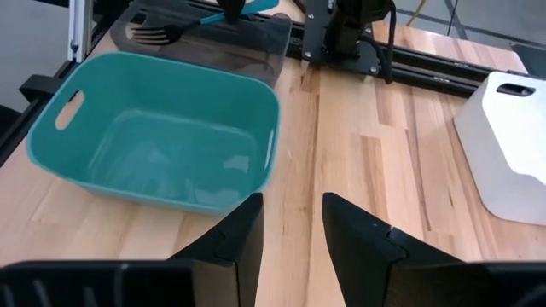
Query: For this photo, is the surface at (502,223) or the fork at pixel (182,25) closer to the camera?
Result: The surface at (502,223), I think.
Query: For this photo, is the surface at (137,43) or the surface at (56,81) closer to the camera?
Result: The surface at (56,81), I think.
Query: For this photo, is the surface at (472,129) or the surface at (473,68) closer to the camera?
Result: The surface at (472,129), I think.
Query: Estimate depth: the grey tray at pixel (255,47).
Result: The grey tray at pixel (255,47) sits about 45.3 cm away.
Query: At what distance from the camera does the surface at (165,34) appear?
Result: I'd estimate 43.3 cm.
